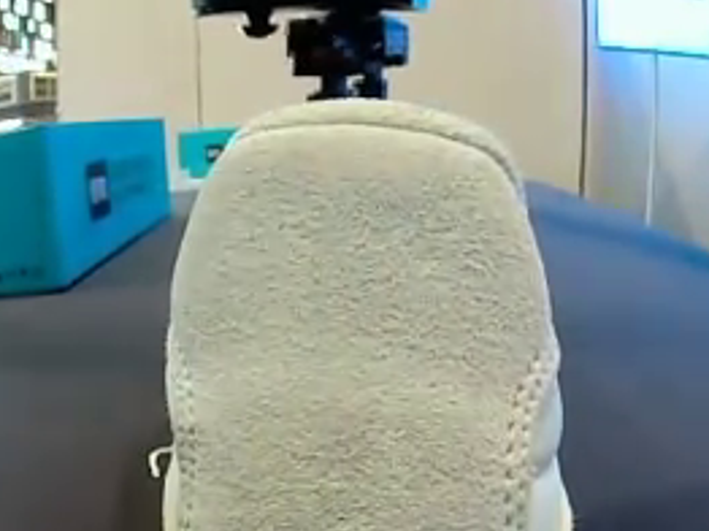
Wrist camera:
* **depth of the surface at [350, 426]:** 6.8 centimeters
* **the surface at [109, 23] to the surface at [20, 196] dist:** 238.9 centimeters
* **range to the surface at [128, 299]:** 41.0 centimeters
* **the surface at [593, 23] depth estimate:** 196.1 centimeters
